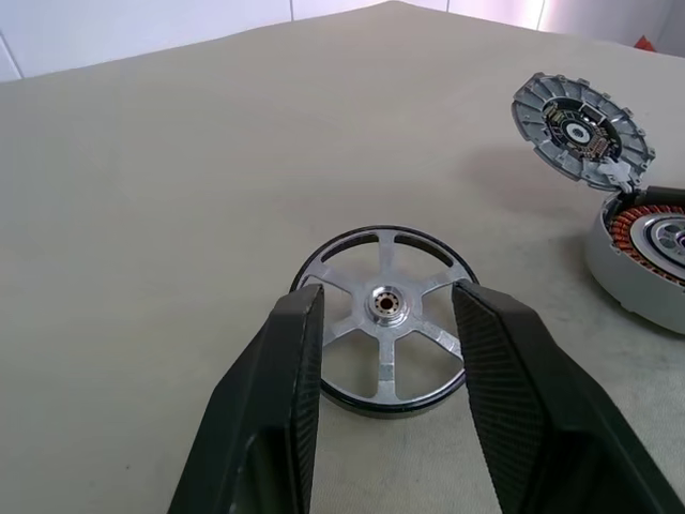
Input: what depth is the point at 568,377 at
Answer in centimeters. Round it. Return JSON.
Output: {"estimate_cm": 7}
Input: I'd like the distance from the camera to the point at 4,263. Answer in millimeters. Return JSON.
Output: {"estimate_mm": 236}
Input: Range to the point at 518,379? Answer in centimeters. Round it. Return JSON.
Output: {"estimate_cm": 7}
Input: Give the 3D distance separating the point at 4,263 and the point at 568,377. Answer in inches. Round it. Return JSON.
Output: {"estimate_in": 11}
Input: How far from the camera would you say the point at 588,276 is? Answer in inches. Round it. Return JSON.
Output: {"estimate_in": 9}
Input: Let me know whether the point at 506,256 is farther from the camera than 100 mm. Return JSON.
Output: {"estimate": true}
